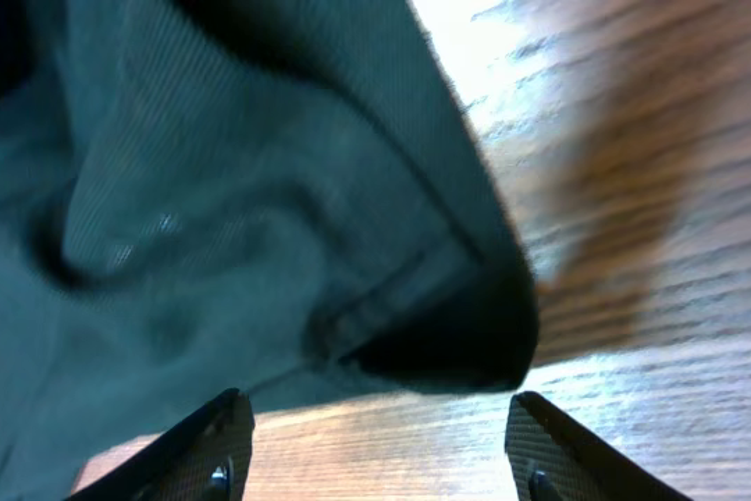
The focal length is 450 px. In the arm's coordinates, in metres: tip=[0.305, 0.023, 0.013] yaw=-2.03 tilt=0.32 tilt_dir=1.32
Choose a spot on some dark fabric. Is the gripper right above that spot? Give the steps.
Dark fabric: at (223, 227)
Spot straight below the gripper: (406, 346)
Error right in the picture: about -0.048 m
Error up in the picture: about 0.027 m
Picture right, in the arm's axes = (cos(yaw), sin(yaw)) = (cos(-2.03), sin(-2.03)) = (-0.443, -0.896)
Picture up, in the arm's axes = (-sin(yaw), cos(yaw)) = (0.896, -0.443)
Move = error right * picture right + error up * picture up = -0.048 * (-0.443, -0.896) + 0.027 * (0.896, -0.443) = (0.045, 0.031) m
Target = tip + move = (0.305, 0.023) + (0.045, 0.031) = (0.350, 0.054) m
Length of the move = sqrt(0.045^2 + 0.031^2) = 0.055 m
Lined up (within 0.02 m)? 0.055 >= 0.02, so no
